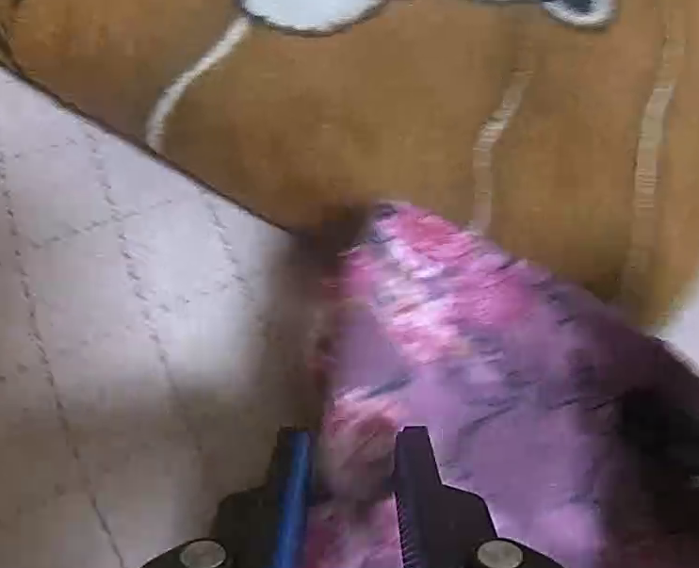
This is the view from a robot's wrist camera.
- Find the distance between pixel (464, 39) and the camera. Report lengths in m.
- It's about 0.204 m away.
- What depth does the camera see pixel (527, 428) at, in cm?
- 16.4 cm.
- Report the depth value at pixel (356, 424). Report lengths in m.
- I'd estimate 0.146 m.
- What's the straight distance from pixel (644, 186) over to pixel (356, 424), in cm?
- approx 16.6 cm
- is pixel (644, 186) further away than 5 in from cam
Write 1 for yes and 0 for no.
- 1
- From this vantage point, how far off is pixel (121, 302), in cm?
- Looks like 16.6 cm.
